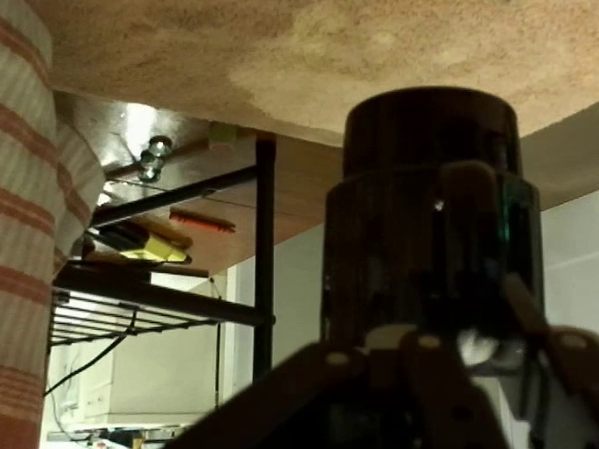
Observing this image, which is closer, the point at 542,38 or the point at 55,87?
the point at 542,38

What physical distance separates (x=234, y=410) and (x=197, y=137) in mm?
422

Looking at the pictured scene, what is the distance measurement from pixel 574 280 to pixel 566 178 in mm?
453

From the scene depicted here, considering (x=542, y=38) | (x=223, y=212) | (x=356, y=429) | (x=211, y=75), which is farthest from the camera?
(x=223, y=212)

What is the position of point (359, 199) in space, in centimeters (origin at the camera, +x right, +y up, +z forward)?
(1.7, 0.7, 17.9)

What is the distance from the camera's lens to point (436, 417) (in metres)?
0.095

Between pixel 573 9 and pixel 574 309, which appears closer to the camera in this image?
pixel 573 9

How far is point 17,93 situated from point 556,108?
0.343 m

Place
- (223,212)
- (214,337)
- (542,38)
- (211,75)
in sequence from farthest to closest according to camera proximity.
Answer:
(214,337), (223,212), (211,75), (542,38)

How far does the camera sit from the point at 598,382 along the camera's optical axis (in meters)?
0.108

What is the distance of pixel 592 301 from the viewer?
2.441 metres

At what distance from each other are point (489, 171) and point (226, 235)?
59.1 cm

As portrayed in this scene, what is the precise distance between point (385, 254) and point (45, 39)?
0.190 m

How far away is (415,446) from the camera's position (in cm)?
10.2

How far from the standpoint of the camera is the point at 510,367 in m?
0.138

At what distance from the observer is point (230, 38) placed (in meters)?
0.371

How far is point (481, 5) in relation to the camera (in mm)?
339

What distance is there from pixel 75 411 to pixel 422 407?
3.988 metres

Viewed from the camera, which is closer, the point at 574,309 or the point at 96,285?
the point at 96,285

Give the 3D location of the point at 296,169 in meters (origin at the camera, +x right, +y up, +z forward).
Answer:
(-0.002, 0.048, 0.567)

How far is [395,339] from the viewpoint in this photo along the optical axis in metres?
0.157

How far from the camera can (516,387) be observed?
134mm

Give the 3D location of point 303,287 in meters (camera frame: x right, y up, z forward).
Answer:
(0.018, -0.261, 2.645)
